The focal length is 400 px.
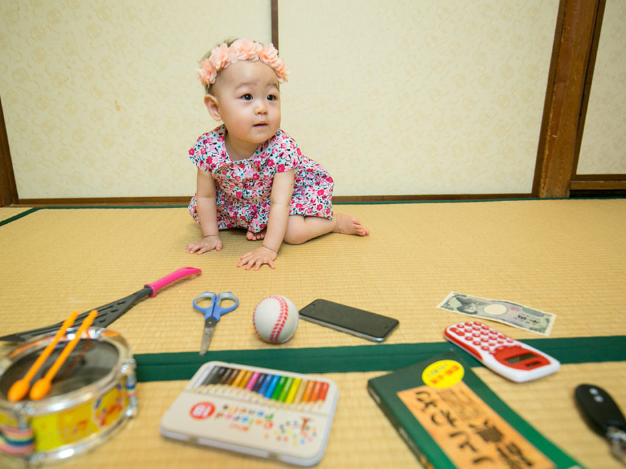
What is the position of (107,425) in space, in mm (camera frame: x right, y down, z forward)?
(-255, 237, 483)

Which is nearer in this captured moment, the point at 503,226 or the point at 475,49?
the point at 503,226

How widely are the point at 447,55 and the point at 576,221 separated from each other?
2.88 ft

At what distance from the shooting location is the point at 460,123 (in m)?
1.87

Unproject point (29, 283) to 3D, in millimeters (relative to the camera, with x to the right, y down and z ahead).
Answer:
(-669, 117, 915)

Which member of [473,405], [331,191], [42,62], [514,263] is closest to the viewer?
[473,405]

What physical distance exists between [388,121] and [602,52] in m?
0.98

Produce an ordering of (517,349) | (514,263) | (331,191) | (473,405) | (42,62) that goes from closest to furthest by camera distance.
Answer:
1. (473,405)
2. (517,349)
3. (514,263)
4. (331,191)
5. (42,62)

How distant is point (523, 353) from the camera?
0.64 meters

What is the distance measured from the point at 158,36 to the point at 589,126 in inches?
77.5

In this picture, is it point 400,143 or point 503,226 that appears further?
point 400,143

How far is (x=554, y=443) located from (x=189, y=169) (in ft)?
5.38

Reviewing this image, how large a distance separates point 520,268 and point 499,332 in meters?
0.40

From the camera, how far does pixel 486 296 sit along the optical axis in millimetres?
891

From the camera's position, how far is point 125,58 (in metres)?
1.63

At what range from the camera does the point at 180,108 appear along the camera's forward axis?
170 cm

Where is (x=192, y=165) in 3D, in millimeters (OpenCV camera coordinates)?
(-549, -315, 1780)

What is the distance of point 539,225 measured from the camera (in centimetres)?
143

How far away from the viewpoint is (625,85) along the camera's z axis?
1.85 m

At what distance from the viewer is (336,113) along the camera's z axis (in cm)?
177

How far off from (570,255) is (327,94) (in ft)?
3.67

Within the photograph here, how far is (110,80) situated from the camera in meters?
1.65

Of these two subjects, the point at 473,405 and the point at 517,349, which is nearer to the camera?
the point at 473,405
